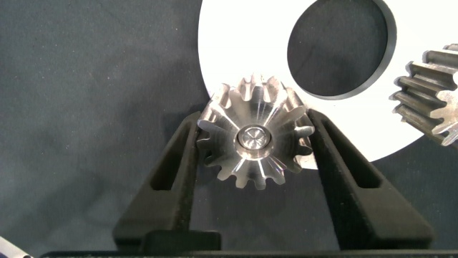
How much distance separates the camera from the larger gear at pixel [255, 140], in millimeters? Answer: 100 millimeters
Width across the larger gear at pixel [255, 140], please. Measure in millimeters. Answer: 47 millimeters
